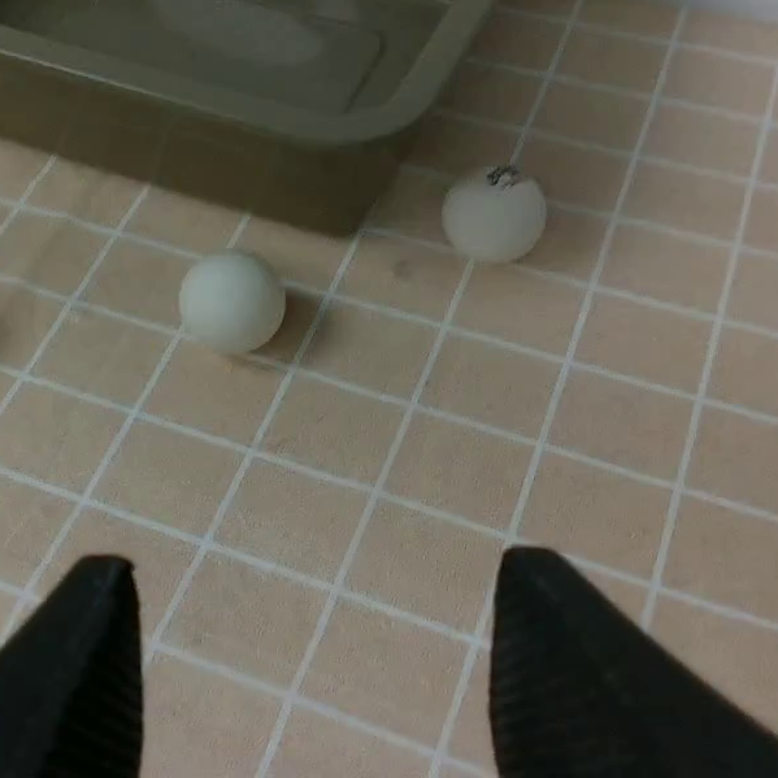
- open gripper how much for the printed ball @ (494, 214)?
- 3.9 cm
